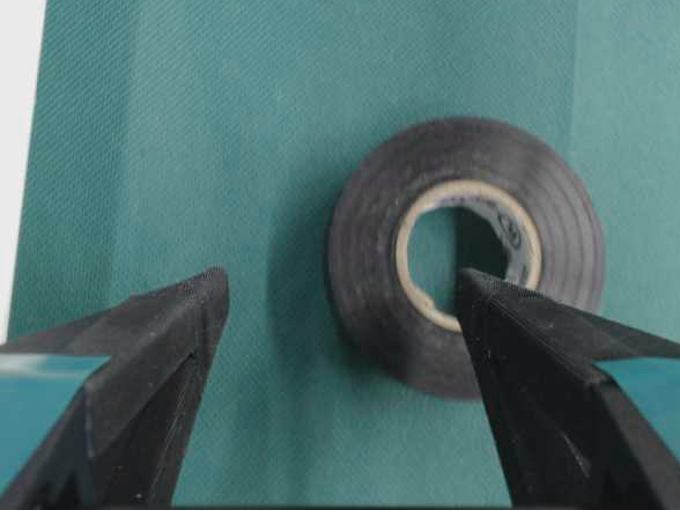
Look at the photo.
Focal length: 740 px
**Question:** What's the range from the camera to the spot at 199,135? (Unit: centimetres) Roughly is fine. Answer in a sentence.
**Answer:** The spot at 199,135 appears at a camera distance of 19 centimetres.

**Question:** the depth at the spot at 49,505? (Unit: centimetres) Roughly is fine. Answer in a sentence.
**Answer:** From the lens, the spot at 49,505 is about 9 centimetres away.

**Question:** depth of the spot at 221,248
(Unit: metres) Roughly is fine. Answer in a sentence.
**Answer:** The z-distance from the camera to the spot at 221,248 is 0.19 metres.

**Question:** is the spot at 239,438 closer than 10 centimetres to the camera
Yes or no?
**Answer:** No

